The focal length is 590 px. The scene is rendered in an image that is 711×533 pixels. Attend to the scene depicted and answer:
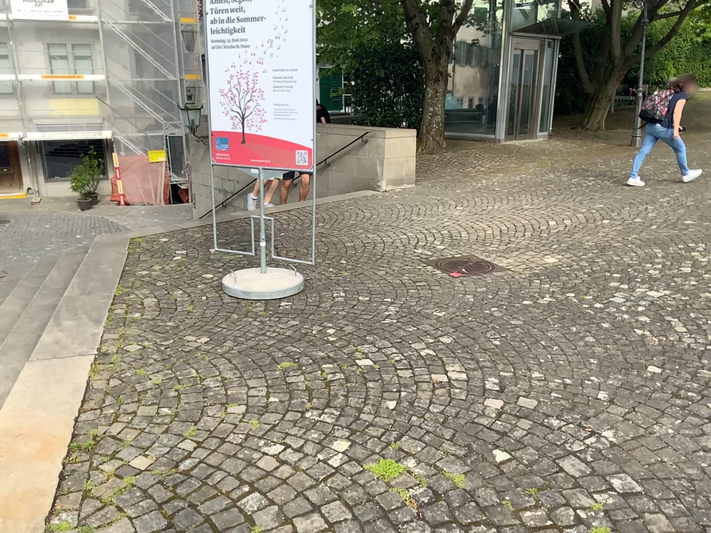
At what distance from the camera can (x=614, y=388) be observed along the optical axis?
3.04 metres

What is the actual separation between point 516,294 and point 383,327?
119 centimetres

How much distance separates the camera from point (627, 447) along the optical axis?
8.34 feet

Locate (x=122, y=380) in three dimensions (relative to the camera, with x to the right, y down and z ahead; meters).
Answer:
(-1.18, 0.59, 3.05)

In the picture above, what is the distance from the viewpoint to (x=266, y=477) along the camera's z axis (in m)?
2.31

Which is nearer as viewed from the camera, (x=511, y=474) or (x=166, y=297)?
(x=511, y=474)

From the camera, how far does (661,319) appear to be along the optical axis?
12.7ft

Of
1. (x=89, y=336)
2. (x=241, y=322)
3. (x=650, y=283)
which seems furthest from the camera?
(x=650, y=283)

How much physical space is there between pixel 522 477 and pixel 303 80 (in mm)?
2997

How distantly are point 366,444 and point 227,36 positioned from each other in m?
3.19

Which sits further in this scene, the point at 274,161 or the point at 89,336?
the point at 274,161

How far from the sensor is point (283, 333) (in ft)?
12.3

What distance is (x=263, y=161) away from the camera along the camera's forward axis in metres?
4.41

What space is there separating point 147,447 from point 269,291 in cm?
205

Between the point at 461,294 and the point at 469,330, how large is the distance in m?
0.67

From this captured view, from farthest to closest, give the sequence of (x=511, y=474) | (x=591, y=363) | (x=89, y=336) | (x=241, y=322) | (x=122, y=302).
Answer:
(x=122, y=302), (x=241, y=322), (x=89, y=336), (x=591, y=363), (x=511, y=474)

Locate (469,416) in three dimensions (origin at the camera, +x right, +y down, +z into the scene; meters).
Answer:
(0.57, 0.71, 2.79)

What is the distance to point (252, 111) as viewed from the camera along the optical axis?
4.39m

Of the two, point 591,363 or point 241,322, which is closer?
point 591,363

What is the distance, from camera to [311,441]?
101 inches

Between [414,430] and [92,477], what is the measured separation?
1.34 meters

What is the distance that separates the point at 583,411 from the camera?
9.29ft

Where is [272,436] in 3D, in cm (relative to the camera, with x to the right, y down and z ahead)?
(-34, 74, 259)
